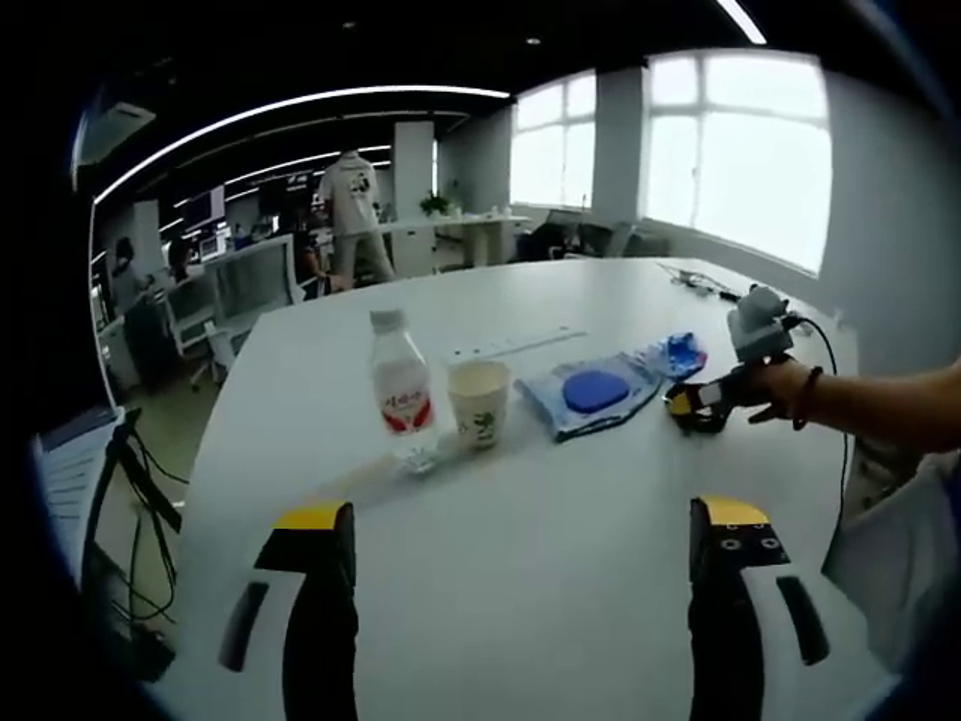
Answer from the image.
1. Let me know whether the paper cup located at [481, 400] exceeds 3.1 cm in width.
Yes.
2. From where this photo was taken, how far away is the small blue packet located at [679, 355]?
Approx. 52.8 cm.
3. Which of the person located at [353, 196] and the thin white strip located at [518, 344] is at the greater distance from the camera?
The person.
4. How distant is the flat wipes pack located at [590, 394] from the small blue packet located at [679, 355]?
Approx. 23.1 cm.
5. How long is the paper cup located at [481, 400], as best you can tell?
Approx. 9.8 cm.
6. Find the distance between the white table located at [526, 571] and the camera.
Approx. 22.7 cm.
